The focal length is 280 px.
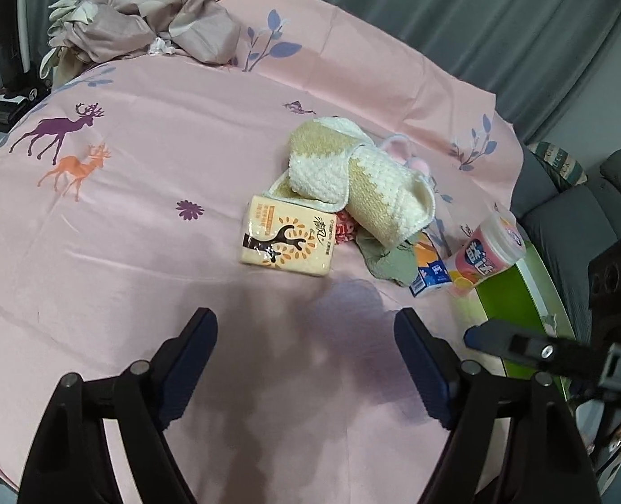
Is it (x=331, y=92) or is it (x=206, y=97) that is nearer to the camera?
(x=206, y=97)

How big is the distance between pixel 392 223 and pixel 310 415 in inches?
5.90

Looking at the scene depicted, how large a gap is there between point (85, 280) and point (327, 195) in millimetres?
198

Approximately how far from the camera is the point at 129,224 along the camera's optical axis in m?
0.18

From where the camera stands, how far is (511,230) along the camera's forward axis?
24.9 cm

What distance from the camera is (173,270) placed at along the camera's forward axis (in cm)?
18.1

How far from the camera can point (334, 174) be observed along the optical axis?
212 millimetres

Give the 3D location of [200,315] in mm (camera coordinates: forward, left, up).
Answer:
(99, 42, -25)

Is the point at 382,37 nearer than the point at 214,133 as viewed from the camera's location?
No

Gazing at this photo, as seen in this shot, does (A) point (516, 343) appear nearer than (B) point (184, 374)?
No

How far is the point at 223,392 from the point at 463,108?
0.76 m

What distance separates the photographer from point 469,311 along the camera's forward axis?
0.999ft

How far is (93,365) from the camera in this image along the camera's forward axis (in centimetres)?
11.8

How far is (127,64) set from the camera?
0.28 metres

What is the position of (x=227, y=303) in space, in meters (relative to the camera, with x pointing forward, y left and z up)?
(0.187, 0.059, -0.037)

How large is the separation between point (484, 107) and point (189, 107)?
0.70 m

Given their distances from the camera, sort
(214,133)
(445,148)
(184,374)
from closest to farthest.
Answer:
(184,374) → (214,133) → (445,148)

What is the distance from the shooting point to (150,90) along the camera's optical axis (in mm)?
274

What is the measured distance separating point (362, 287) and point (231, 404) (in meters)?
0.15

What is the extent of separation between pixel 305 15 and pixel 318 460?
0.67 metres

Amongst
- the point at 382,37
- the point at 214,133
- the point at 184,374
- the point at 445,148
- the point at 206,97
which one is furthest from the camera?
the point at 445,148

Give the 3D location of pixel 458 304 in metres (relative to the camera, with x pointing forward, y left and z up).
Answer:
(0.302, -0.183, -0.067)

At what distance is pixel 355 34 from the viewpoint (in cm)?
44.4
